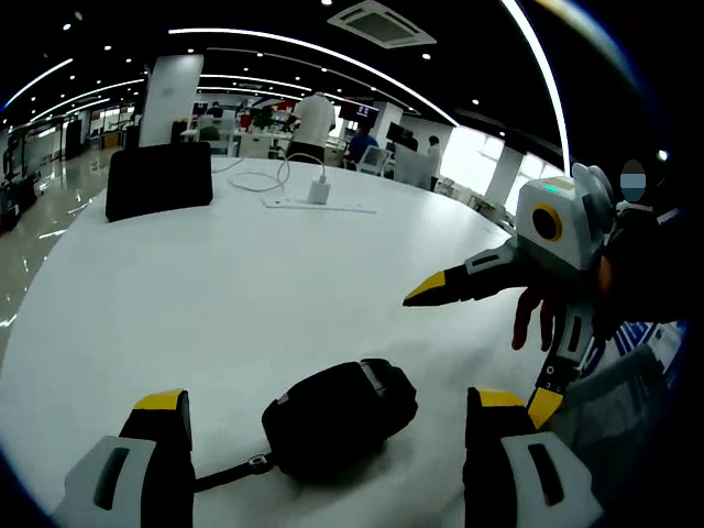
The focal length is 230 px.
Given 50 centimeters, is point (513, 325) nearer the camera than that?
Yep.
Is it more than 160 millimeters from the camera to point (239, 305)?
Yep.
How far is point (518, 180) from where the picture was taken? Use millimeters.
3829 millimeters.
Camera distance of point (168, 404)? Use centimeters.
6.4 centimeters.
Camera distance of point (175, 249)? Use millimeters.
268 millimeters.
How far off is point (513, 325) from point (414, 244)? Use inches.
10.9 inches.
